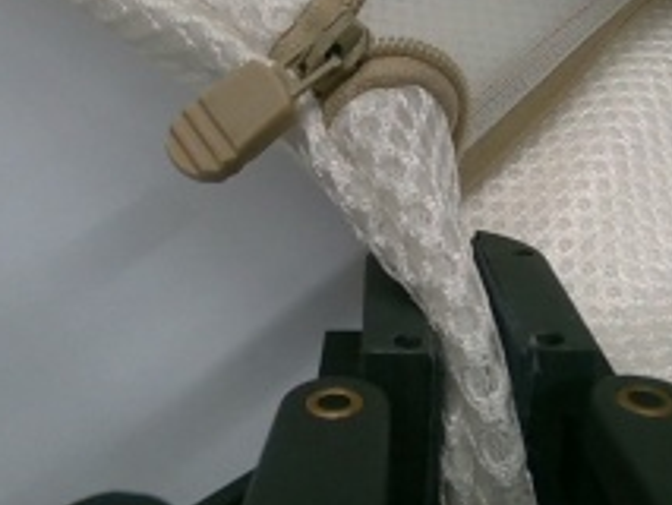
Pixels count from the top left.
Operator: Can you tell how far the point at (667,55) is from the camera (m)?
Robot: Roughly 0.155 metres.
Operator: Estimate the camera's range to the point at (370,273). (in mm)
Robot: Roughly 93 millimetres.
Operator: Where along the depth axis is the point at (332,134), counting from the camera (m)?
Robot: Roughly 0.090 metres.
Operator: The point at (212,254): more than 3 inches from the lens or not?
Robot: Yes.
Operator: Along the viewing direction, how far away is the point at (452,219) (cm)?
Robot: Roughly 9.0 centimetres.
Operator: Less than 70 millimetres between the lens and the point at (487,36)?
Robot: No.
